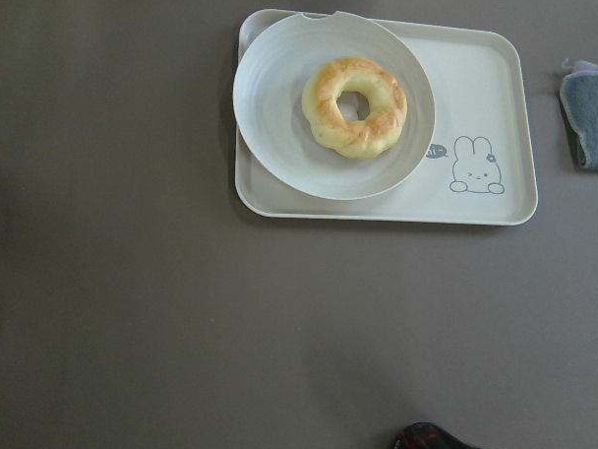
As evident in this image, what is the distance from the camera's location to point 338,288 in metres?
0.429

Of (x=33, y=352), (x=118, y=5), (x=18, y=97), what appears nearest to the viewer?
(x=33, y=352)

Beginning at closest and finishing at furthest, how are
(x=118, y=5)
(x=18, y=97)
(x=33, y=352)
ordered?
1. (x=33, y=352)
2. (x=18, y=97)
3. (x=118, y=5)

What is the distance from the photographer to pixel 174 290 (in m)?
0.406

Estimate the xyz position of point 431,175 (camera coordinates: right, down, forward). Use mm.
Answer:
(134, -50, 467)

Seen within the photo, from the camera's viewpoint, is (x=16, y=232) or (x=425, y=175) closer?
(x=16, y=232)

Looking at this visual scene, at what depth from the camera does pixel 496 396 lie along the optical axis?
0.430m

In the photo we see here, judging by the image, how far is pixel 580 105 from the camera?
50.6 centimetres

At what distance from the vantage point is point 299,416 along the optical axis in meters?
0.399

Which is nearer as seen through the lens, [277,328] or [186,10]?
[277,328]

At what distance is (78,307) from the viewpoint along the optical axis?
15.37 inches

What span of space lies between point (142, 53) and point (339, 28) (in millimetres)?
200

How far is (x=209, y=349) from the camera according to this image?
40.0cm

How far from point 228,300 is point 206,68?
0.756ft

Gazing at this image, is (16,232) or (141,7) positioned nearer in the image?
(16,232)

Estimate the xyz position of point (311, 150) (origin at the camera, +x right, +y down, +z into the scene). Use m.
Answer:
(0.012, -0.073, 0.448)

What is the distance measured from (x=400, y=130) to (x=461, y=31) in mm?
153

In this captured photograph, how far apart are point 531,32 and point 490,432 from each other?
0.436m

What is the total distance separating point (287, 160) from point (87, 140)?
187 mm

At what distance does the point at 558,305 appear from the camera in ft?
1.510

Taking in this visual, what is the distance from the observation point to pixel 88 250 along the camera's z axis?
40.2 centimetres

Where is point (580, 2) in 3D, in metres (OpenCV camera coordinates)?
(0.339, -0.267, 0.550)

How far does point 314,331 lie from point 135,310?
0.523 feet
